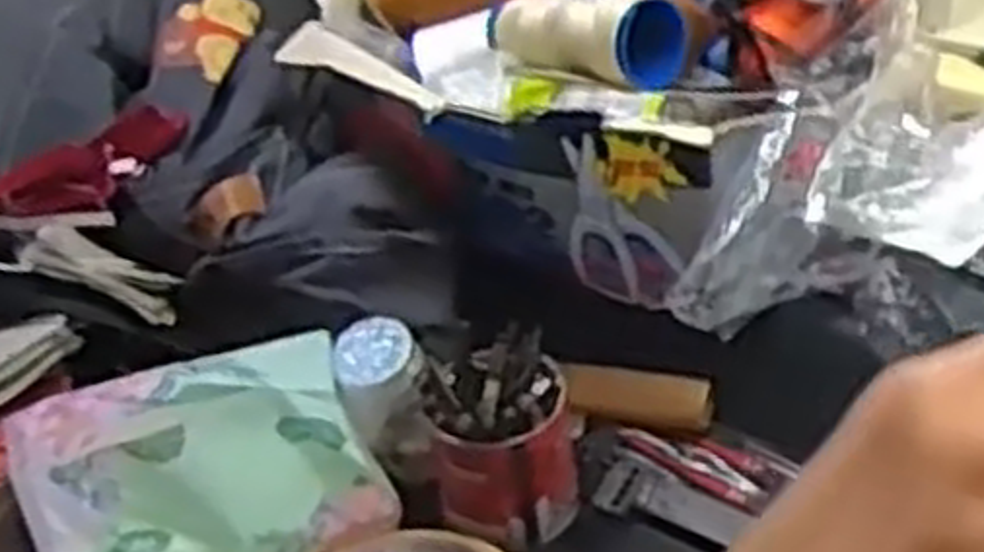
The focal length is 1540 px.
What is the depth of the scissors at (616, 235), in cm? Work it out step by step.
Edges: (630, 142), (630, 307)
Physical size across the line of sight ≈ 7.6 cm
Size in pixels = 307 − 142 = 165 px
Distance = focal length × physical size ÷ size in pixels = 1540 × 7.6 ÷ 165 = 70.9 cm
